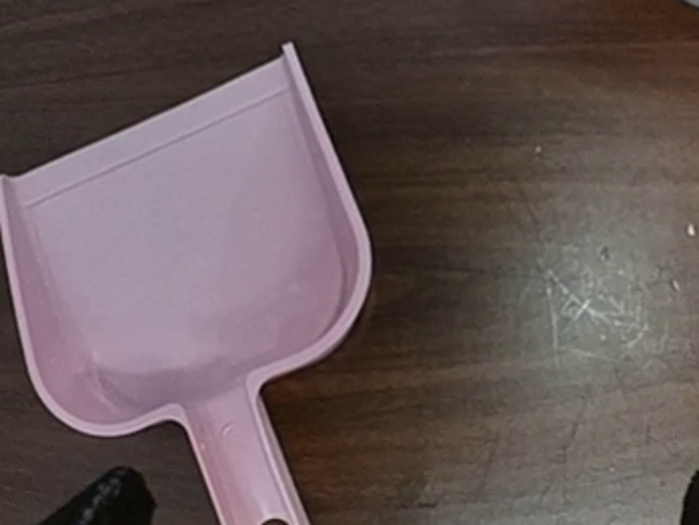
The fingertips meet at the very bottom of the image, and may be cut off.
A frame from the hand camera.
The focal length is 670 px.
Q1. how far in front of the tool tip is the pink dustpan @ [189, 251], along the approach
A1. 15.7cm

Q2. Which way is the pink dustpan from the fingertips, left or right, and how far?
A2. Left by 9.0cm

